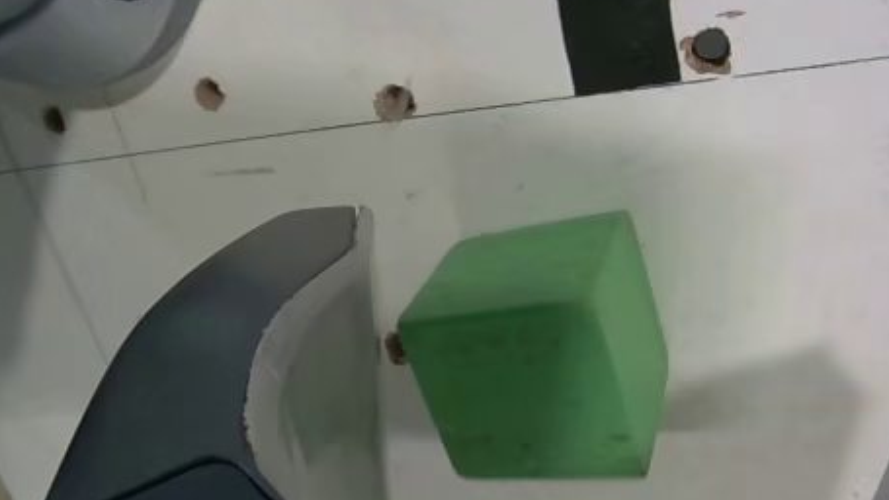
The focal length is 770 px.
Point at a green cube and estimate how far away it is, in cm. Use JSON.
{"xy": [534, 344], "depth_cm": 14.1}
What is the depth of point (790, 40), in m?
0.135
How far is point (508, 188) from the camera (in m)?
0.173
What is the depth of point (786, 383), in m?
0.167
